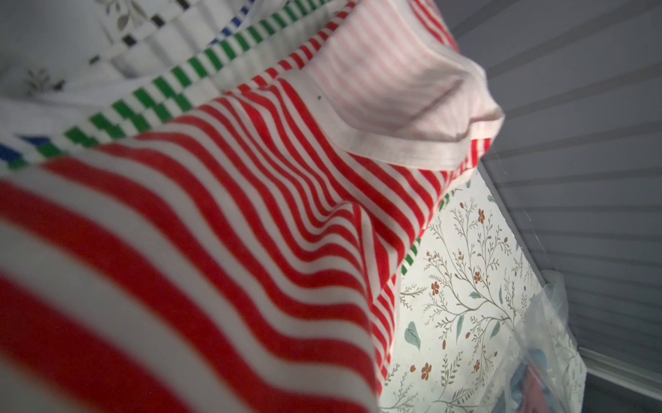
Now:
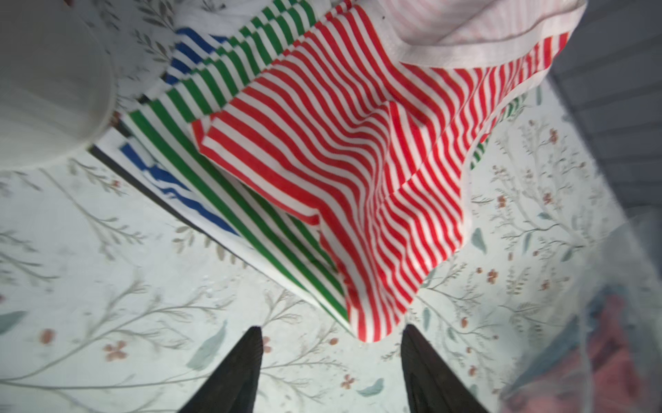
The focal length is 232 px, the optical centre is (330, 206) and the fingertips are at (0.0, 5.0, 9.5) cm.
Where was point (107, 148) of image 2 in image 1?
out of view
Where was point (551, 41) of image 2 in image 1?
[477, 143]
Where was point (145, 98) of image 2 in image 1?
out of view
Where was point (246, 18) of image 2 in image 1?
[93, 108]
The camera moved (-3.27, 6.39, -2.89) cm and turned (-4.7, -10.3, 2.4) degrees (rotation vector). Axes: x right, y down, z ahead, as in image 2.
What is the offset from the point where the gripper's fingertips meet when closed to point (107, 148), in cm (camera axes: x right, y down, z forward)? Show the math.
In image 1: out of view, so can't triangulate
Estimated depth: about 12.7 cm
Right of the camera: about -12.3 cm
Down from the camera: about -3.0 cm
From the fingertips = (right, down, depth) - fingertips = (-12.3, -3.0, 12.7) - (0.0, 5.0, 9.5) = (-12.3, -8.0, 3.2) cm
Is that point where the fingertips would close? no
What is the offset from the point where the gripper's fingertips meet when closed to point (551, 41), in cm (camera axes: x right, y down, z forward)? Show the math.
In image 1: (477, 143)
Lens distortion: small, but non-square pixels can throw off triangulation
Estimated depth: about 17.5 cm
Right of the camera: about 16.7 cm
Down from the camera: about -11.7 cm
From the fingertips = (right, down, depth) - fingertips = (16.7, -11.7, 17.5) - (0.0, 5.0, 9.5) = (16.7, -16.7, 8.0) cm
Is that point where the fingertips would close? no
